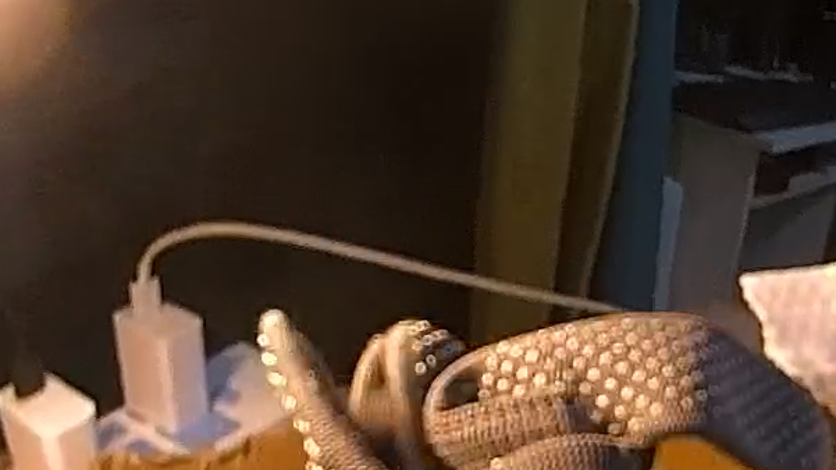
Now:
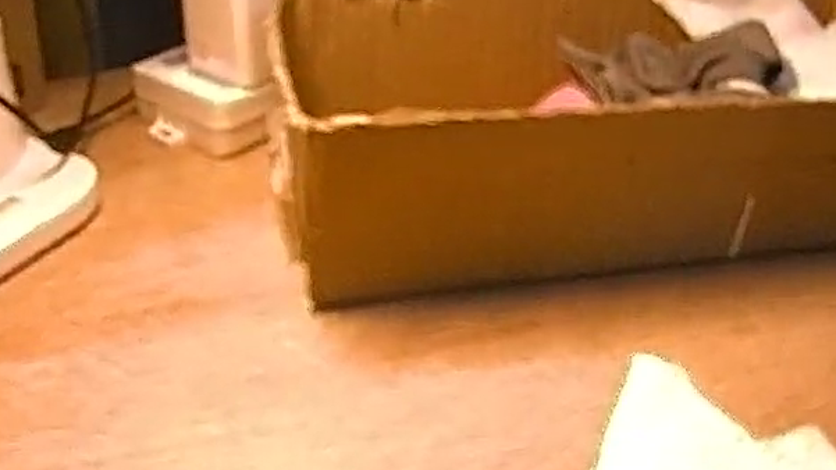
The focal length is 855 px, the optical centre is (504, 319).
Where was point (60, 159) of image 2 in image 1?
out of view
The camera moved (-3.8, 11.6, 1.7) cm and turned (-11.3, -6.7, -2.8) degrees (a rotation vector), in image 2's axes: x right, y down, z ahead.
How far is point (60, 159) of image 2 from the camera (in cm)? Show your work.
Same point in image 1: out of view, so can't triangulate
Depth by eye ≈ 31.1 cm
